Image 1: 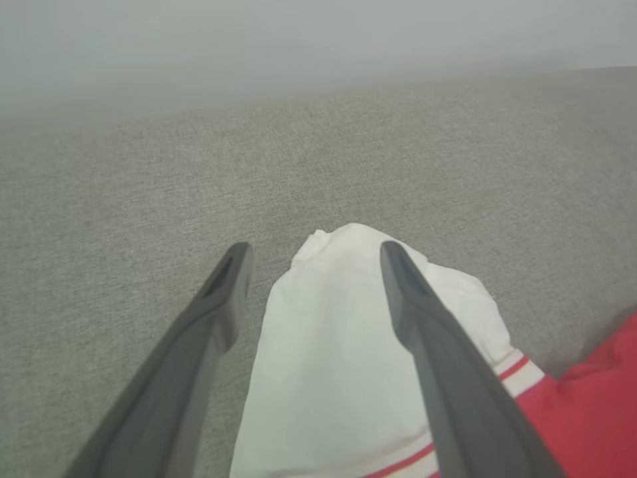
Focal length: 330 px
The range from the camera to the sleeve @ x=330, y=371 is 17.4 cm.
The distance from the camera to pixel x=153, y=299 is 17.9 cm.
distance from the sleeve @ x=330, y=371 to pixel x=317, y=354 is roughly 1.1 cm
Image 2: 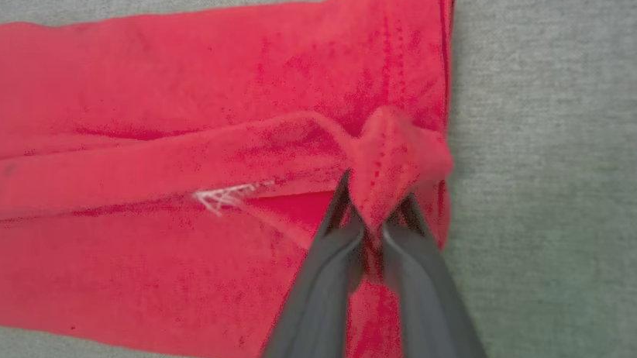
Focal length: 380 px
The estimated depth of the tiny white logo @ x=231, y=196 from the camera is 13.6 cm.
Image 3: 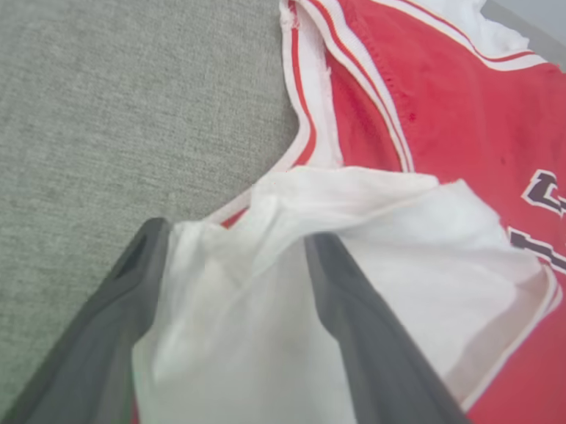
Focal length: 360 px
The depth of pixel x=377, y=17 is 19.8 cm.
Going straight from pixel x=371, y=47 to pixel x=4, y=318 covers 18.6 cm.
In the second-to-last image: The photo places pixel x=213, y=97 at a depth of 14.1 cm.
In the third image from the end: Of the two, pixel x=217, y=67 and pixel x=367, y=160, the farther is pixel x=217, y=67.
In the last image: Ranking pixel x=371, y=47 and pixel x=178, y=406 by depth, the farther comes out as pixel x=371, y=47.
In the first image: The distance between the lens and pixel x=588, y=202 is 25.7 cm.
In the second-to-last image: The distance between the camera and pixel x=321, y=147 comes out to 12.1 cm.
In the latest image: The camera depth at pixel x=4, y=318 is 9.1 cm.
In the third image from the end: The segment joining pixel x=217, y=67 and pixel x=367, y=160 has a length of 24.1 cm.
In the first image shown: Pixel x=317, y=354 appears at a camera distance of 17.6 cm.
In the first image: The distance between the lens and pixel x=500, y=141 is 27.6 cm.
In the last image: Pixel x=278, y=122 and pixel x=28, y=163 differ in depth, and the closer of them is pixel x=28, y=163.
